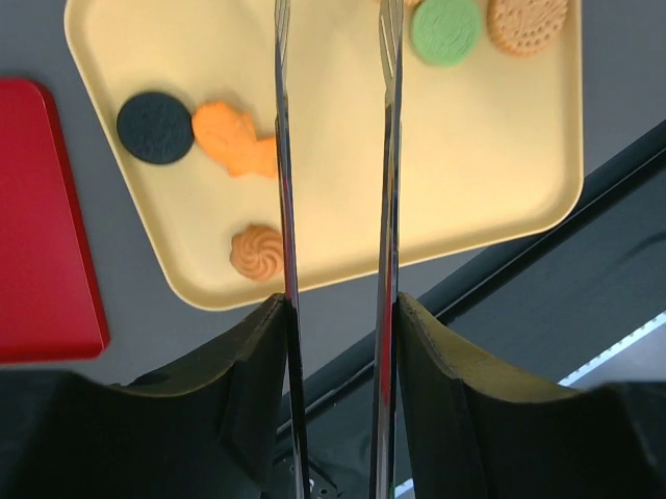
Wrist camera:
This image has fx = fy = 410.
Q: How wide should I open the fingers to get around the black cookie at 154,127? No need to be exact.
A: I'd say 5 centimetres.
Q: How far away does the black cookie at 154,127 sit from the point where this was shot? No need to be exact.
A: 26 centimetres, roughly.
